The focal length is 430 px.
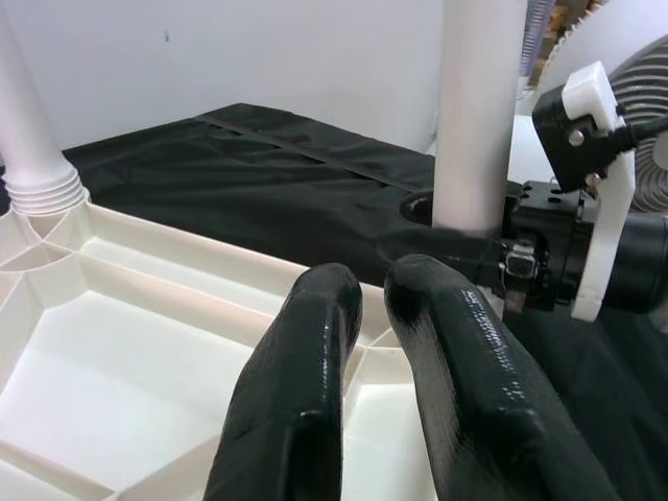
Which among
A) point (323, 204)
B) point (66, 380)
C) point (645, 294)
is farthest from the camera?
point (323, 204)

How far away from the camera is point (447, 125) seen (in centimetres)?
20.7

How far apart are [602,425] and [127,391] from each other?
285mm

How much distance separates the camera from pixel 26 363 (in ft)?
0.810

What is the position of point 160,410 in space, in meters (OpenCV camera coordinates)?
(-0.099, 0.089, 0.228)

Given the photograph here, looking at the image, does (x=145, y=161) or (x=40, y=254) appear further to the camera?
(x=145, y=161)

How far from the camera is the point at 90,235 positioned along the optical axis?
33.5cm

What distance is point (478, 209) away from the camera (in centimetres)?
21.5

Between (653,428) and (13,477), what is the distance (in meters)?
0.350

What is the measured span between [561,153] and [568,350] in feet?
0.602

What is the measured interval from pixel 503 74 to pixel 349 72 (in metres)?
0.699

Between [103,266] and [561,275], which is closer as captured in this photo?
[561,275]

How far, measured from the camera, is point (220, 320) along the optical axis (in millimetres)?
279

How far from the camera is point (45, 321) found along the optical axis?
275mm

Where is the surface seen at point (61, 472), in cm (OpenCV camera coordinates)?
(-13.2, 10.6, 19.5)

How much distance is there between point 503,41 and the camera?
0.184 m

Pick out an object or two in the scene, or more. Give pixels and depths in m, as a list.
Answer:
- table leg [480, 116]: 0.198 m

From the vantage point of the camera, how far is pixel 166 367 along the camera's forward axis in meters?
0.254
